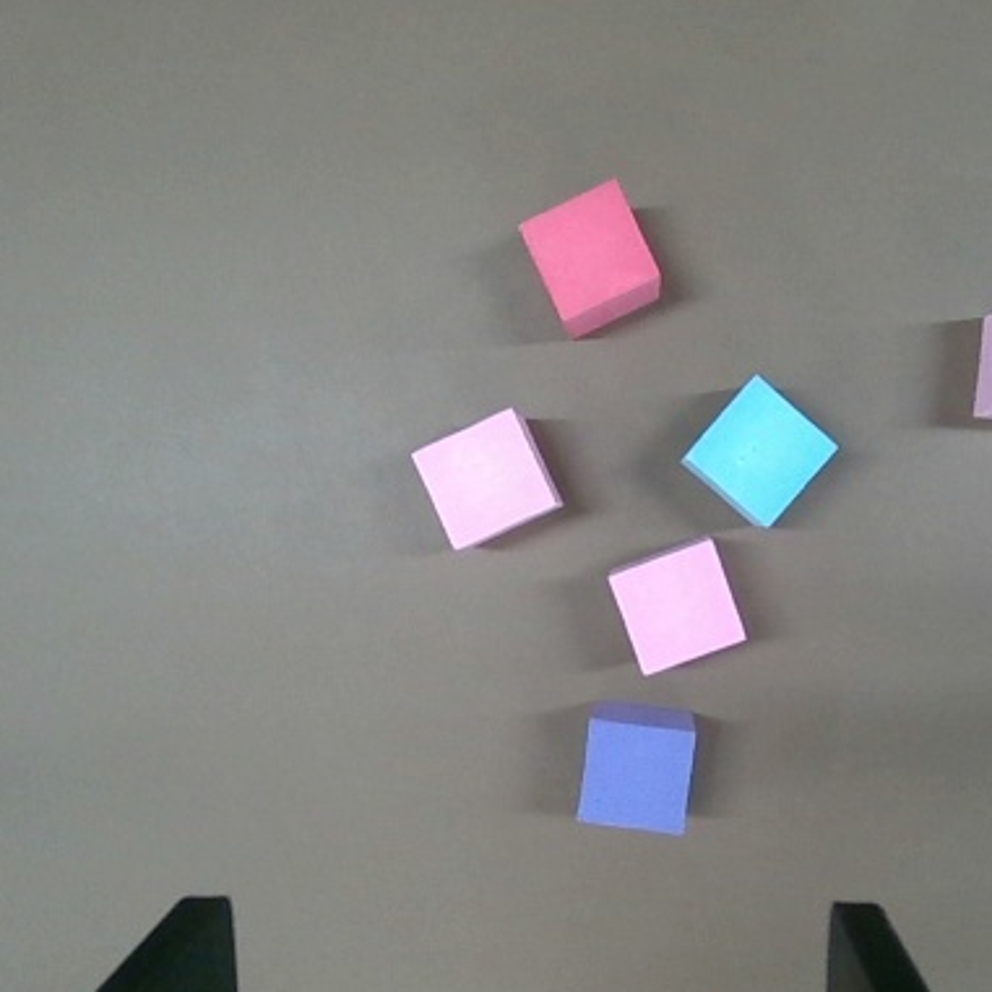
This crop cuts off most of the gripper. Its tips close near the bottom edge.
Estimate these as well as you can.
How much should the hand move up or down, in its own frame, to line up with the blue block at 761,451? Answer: Shift 98 mm up.
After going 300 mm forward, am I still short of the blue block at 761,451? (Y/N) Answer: Y
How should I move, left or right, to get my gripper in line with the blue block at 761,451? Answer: Hmm, right.
